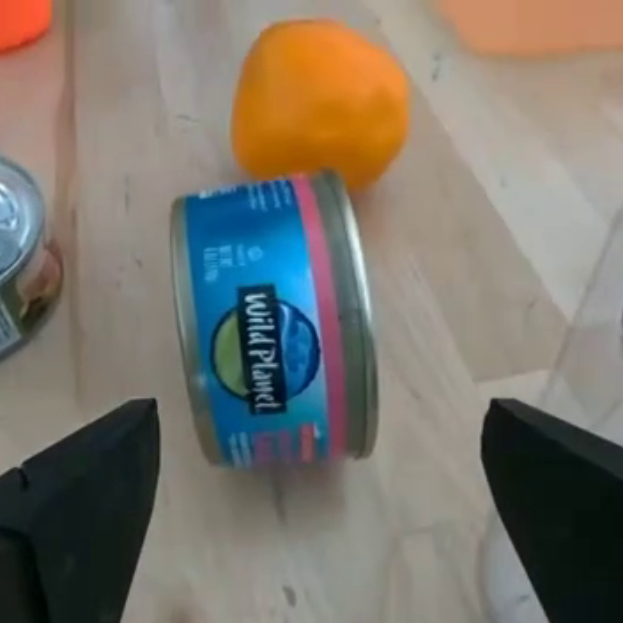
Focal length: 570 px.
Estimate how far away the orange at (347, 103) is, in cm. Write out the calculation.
Actual span ≈ 6.8 cm
Edges: (236, 93), (407, 109)
Apparent span = √((407 - 236)² + (109 - 93)²) = 172 px
Depth = focal length · actual span / apparent span = 570 · 6.8 / 172 = 22.5 cm
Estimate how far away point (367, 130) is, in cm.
21.7
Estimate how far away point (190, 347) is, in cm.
13.4
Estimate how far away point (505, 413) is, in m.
0.096
